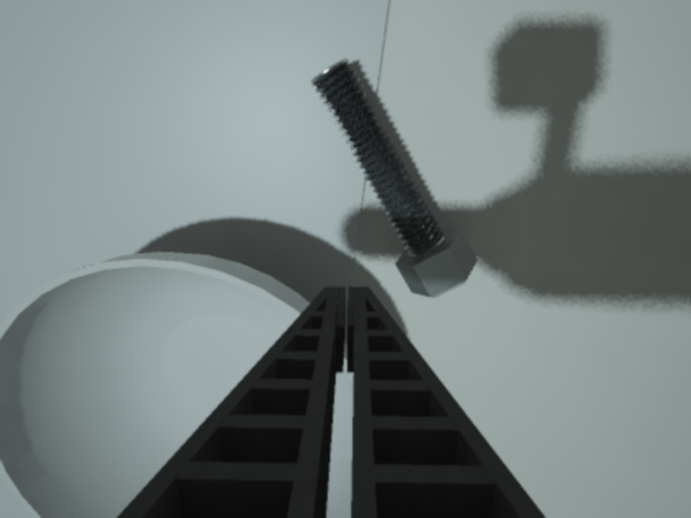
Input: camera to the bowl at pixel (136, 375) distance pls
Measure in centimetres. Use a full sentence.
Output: The distance from the camera to the bowl at pixel (136, 375) is 26.8 cm.
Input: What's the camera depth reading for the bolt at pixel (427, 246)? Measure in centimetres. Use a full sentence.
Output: From the viewpoint of this photo, the bolt at pixel (427, 246) is 21.3 cm away.
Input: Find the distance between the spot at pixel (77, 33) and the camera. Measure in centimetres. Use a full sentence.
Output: The spot at pixel (77, 33) has a depth from the camera of 21.6 cm.
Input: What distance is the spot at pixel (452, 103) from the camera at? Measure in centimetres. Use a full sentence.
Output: The spot at pixel (452, 103) is at a depth of 21.5 cm.
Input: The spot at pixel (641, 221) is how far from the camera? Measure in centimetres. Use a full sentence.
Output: Relative to the camera, the spot at pixel (641, 221) sits at a depth of 22.7 cm.
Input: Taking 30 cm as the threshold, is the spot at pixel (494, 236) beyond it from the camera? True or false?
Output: false
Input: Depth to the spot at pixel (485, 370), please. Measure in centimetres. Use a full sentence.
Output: In camera coordinates, the spot at pixel (485, 370) has a depth of 26.1 cm.
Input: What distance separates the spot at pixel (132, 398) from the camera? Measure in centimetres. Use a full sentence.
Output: The depth at the spot at pixel (132, 398) is 26.9 cm.
